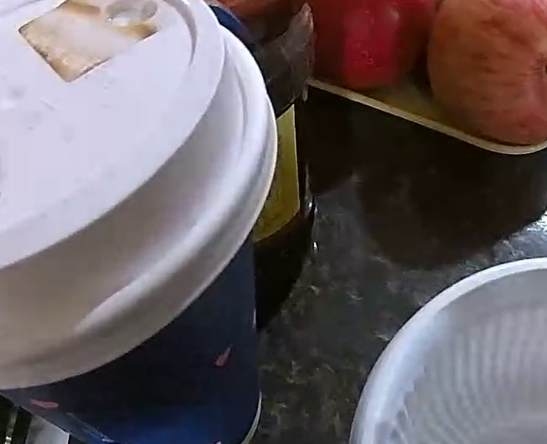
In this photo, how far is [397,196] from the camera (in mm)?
276

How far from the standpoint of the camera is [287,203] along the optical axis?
0.223 metres

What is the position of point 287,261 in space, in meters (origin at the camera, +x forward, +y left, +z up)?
(0.257, -0.006, -0.016)

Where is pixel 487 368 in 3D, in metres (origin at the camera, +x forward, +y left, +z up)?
(0.178, -0.065, -0.044)

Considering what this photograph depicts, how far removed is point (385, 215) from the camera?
0.269 metres

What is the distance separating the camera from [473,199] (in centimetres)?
27.2

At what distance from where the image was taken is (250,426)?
20.2cm

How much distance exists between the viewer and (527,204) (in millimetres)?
268

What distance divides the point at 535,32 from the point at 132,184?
206 millimetres

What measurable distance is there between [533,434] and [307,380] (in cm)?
8.5

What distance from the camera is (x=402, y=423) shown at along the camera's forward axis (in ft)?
0.520

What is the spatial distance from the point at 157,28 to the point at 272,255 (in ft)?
0.450

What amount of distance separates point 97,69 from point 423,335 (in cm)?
10.5

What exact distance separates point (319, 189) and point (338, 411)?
0.342ft

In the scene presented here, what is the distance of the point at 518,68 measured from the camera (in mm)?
243

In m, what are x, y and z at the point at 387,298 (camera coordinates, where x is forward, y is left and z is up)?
(0.245, -0.045, -0.030)

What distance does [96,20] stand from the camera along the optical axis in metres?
0.125

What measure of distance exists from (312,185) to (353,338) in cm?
7.8
